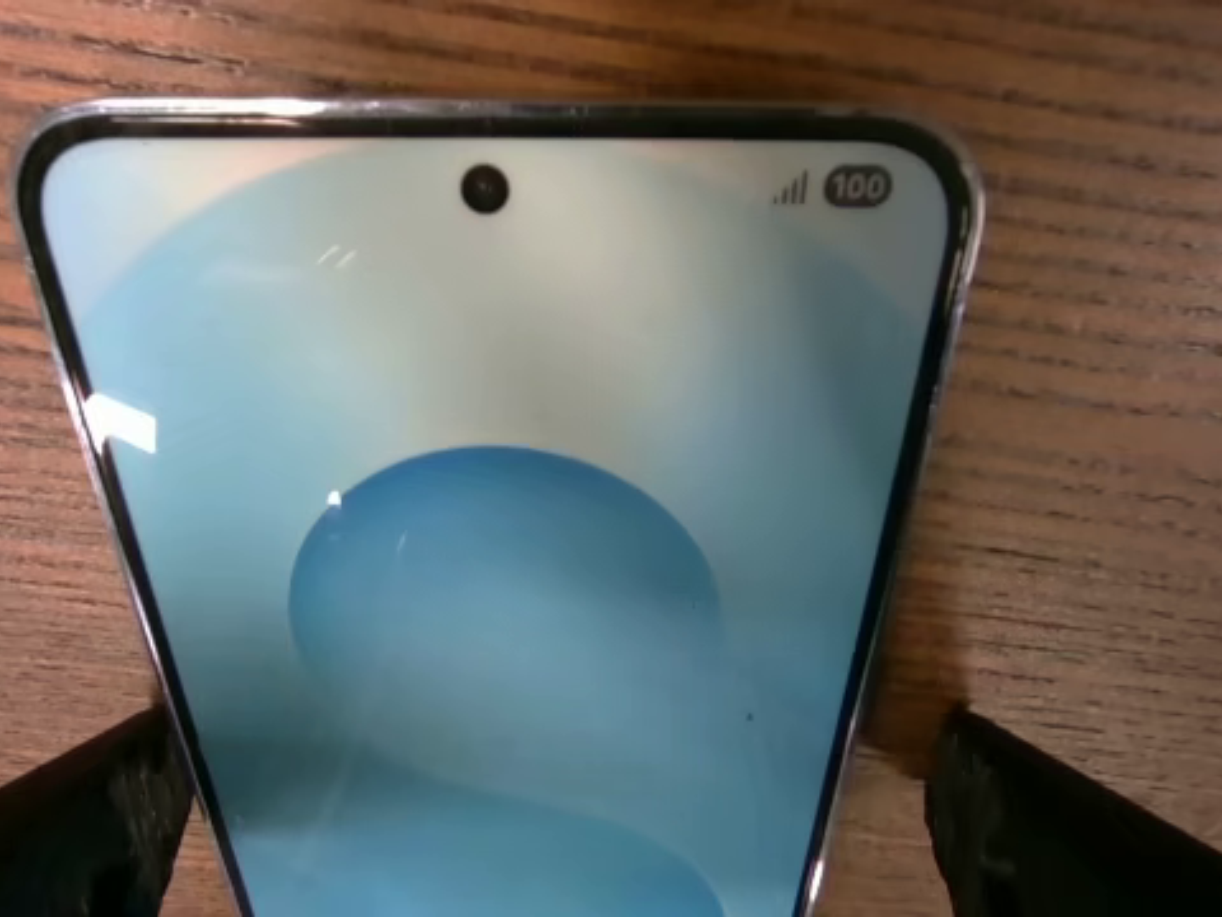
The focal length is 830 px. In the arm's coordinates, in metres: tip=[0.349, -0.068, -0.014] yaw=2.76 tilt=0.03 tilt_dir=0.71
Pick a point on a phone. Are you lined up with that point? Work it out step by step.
Phone: at (505, 355)
Where the gripper would land: (564, 753)
Error right in the picture ~ -0.005 m
Error up in the picture ~ 0.051 m
Picture right, in the arm's axes = (cos(yaw), sin(yaw)) = (cos(2.76), sin(2.76)) = (-0.928, 0.372)
Picture up, in the arm's axes = (-sin(yaw), cos(yaw)) = (-0.372, -0.928)
Move = error right * picture right + error up * picture up = -0.005 * (-0.928, 0.372) + 0.051 * (-0.372, -0.928) = (-0.014, -0.049) m
Target = tip + move = (0.349, -0.068) + (-0.014, -0.049) = (0.335, -0.117) m
Length of the move = sqrt((-0.014)**2 + (-0.049)**2) = 0.051 m
Lined up (within 0.02 m)? 0.051 >= 0.02, so no
